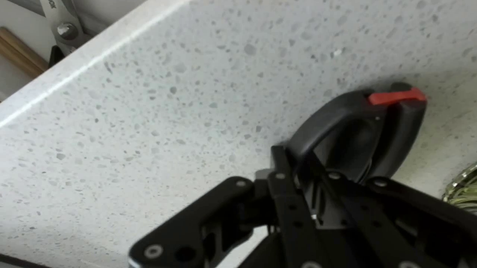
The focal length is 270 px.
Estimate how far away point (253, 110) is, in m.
0.147
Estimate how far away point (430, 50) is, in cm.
13.6
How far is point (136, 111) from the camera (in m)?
0.137
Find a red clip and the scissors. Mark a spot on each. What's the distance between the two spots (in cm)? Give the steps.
Red clip: pixel (397, 96), depth ~ 13.7 cm
Scissors: pixel (327, 114), depth ~ 14.4 cm
Gap across the image ~ 3.3 cm
Depth gap = 14.4 - 13.7 = 0.7 cm
Distance = sqrt(gap across the image**2 + depth gap**2) = sqrt(3.3**2 + 0.7**2) = 3.4 cm
